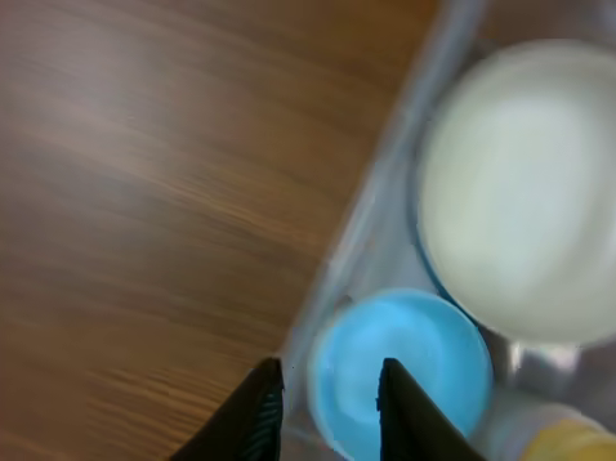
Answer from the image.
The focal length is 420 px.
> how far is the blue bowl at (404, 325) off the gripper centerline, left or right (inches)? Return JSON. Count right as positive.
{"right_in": 2.1}
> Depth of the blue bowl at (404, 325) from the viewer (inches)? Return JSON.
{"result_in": 12.5}
